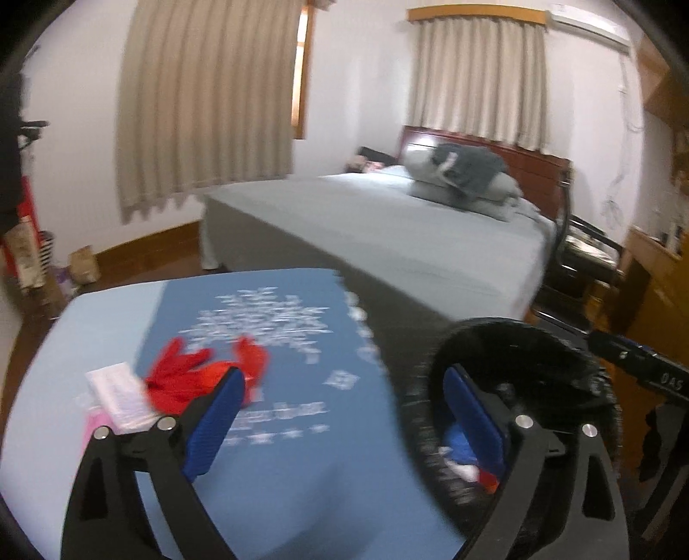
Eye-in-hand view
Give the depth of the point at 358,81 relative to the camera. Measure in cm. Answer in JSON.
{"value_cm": 227.3}
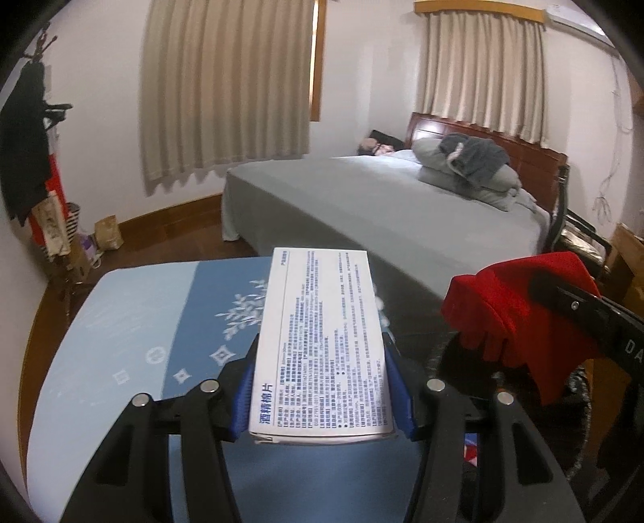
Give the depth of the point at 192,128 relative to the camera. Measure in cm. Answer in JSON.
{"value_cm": 148.0}
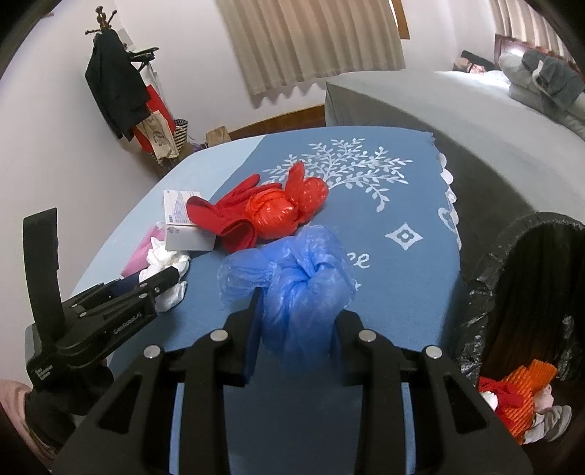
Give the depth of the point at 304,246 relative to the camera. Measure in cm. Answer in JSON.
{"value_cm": 12.7}
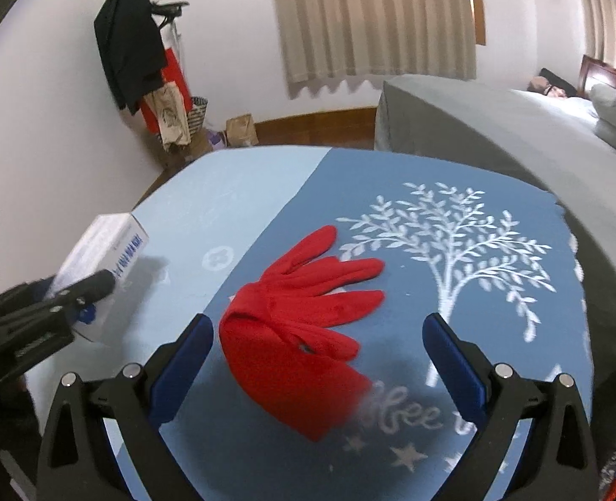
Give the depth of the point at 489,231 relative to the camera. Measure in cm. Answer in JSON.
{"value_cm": 19.9}
